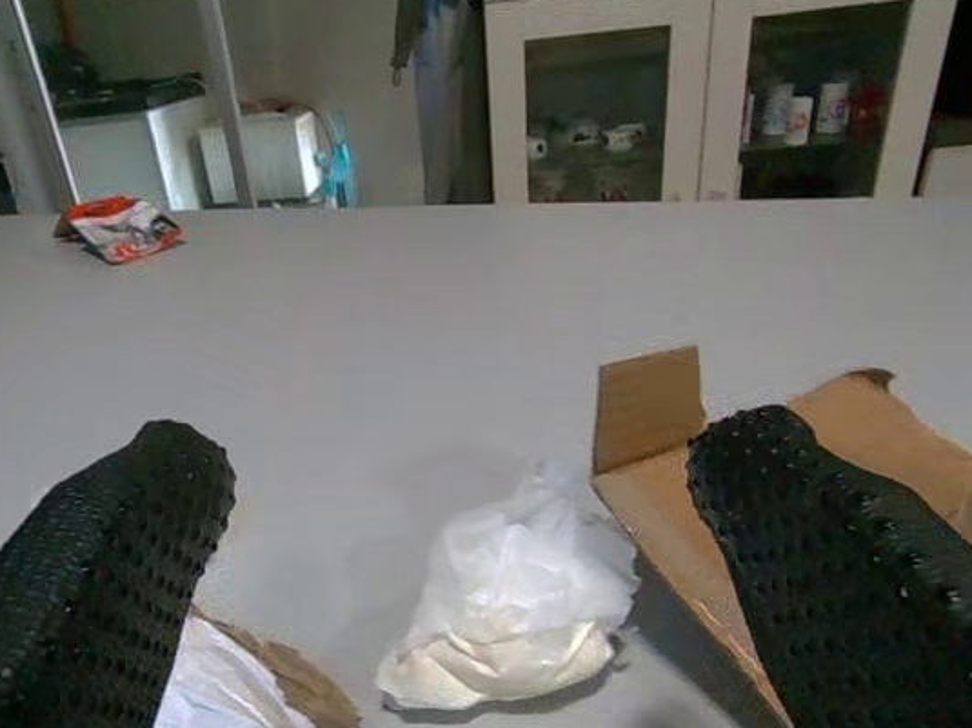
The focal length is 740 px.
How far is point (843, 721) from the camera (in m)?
0.072
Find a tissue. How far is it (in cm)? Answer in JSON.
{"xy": [509, 594], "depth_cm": 16.9}
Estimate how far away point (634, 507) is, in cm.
17.9
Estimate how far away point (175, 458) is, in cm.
8.5
